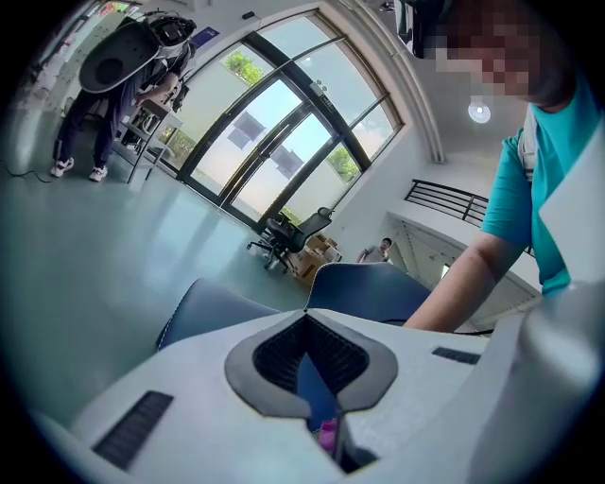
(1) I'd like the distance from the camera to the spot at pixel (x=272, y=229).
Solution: 1.78 metres
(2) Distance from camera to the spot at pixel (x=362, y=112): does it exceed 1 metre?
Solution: yes
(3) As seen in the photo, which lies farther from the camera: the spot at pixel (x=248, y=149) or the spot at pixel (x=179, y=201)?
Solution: the spot at pixel (x=248, y=149)
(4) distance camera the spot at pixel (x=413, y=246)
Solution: 4.28 metres
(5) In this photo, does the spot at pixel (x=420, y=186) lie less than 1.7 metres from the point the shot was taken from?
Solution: no
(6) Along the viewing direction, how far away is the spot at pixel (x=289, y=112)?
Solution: 1.96 metres
